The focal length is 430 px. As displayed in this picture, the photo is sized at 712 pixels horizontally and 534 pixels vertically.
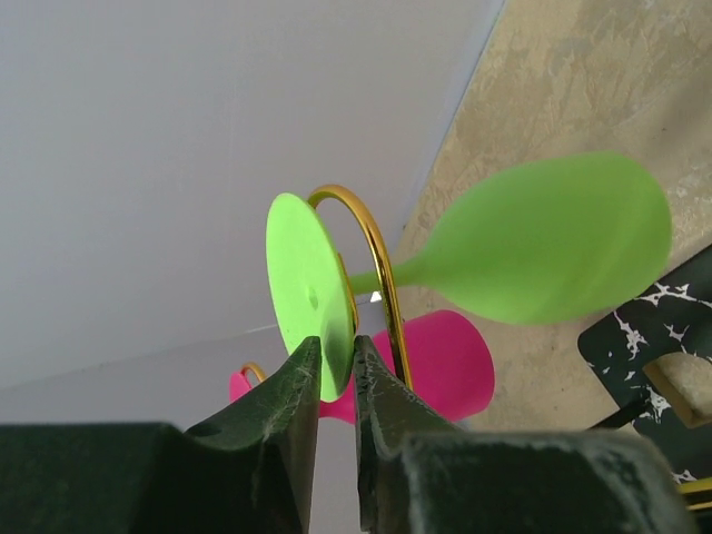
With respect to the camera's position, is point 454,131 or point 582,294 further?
point 454,131

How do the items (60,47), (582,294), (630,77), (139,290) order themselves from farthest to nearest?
(139,290)
(630,77)
(60,47)
(582,294)

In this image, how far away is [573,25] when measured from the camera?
1.134ft

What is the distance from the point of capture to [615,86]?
0.327 metres

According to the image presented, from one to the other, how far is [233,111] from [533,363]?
38.1 cm

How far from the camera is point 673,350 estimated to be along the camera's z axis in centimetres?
30.9

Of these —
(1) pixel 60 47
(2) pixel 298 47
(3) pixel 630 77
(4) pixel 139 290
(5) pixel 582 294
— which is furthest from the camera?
(4) pixel 139 290

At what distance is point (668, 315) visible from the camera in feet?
1.008

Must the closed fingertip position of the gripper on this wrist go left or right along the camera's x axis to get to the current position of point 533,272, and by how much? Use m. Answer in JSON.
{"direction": "right", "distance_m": 0.078}

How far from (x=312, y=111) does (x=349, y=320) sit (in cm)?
33.6

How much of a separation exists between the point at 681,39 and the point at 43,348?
643 mm

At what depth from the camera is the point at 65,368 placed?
1.674 feet

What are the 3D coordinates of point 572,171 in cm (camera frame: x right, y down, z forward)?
(9.5, -4.4, 19.3)

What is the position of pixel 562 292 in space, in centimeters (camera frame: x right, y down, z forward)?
(8.5, 0.9, 18.2)

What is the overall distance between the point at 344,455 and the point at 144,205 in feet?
1.224

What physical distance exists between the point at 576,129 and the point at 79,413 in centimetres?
59.3

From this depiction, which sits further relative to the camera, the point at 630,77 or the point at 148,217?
the point at 148,217

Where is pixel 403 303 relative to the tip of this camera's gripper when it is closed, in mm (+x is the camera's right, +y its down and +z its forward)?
(69, 23, 490)

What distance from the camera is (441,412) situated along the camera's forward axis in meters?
0.292

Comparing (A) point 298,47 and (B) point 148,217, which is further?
(B) point 148,217

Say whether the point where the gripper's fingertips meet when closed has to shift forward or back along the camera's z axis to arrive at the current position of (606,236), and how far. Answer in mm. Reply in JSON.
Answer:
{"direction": "forward", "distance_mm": 35}

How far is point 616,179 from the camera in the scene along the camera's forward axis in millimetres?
195

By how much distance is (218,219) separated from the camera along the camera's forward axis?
0.462m

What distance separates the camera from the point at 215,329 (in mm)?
592

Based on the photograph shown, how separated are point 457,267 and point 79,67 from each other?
0.308 metres

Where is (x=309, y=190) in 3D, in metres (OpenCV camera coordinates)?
(-0.059, -0.090, 0.490)

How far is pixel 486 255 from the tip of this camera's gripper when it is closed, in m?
0.072
